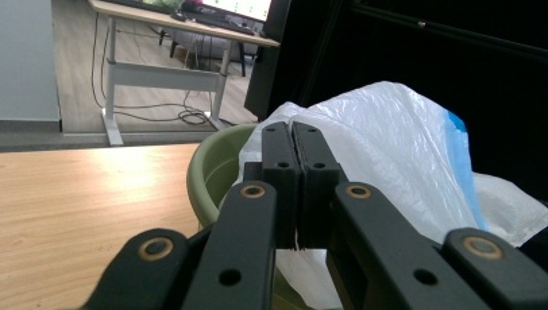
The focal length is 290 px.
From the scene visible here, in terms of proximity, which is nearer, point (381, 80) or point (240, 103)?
point (381, 80)

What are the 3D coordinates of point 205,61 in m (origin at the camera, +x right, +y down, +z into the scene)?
(-0.711, -0.977, 3.043)

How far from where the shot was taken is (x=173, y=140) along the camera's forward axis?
1.850 m

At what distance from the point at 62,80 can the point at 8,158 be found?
2138mm

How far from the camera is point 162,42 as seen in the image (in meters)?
4.068

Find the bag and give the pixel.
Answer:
(390, 142)

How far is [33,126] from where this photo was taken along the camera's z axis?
1490mm

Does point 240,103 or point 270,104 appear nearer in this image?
point 270,104

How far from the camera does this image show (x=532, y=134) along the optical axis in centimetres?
95.4

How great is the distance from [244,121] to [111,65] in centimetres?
107.3

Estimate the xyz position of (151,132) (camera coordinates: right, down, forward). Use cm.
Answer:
(-78.3, -14.3, 186.5)

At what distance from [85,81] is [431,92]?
236.6 centimetres

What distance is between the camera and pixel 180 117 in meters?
2.163

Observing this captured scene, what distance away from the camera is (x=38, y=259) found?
1.019 ft

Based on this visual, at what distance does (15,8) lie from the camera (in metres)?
1.251

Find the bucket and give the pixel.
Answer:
(215, 170)

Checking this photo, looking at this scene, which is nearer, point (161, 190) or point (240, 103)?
point (161, 190)

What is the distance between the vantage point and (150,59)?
3223 mm

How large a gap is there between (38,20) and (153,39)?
3.070 m
